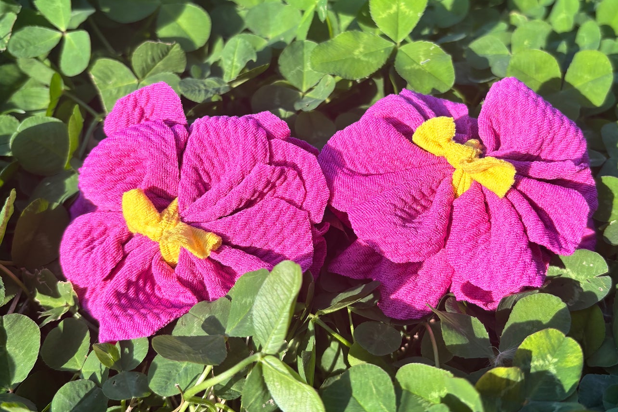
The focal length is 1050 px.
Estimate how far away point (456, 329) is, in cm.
34.0
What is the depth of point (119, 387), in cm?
33.9
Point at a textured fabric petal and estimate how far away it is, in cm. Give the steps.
Location: (398, 279)
Edge pixels: (333, 260), (445, 293)
Size in the image = sqrt((445 - 333)^2 + (293 - 260)^2) = 117 px
Real size ≈ 3.9 cm
Depth = focal length * real size / size in the image = 1050 * 3.9 / 117 = 35.0 cm
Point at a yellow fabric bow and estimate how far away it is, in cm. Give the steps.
Location: (464, 158)
Edge pixels: (419, 126), (508, 189)
Size in the image = sqrt((508 - 419)^2 + (189 - 126)^2) = 109 px
Real size ≈ 3.7 cm
Depth = focal length * real size / size in the image = 1050 * 3.7 / 109 = 35.6 cm
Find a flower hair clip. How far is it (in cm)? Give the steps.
Location: (458, 195)
Edge pixels: (339, 214), (589, 175)
Size in the image = sqrt((589 - 339)^2 + (214 - 175)^2) = 253 px
Real size ≈ 8.5 cm
Depth = focal length * real size / size in the image = 1050 * 8.5 / 253 = 35.3 cm
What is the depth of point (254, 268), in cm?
33.6
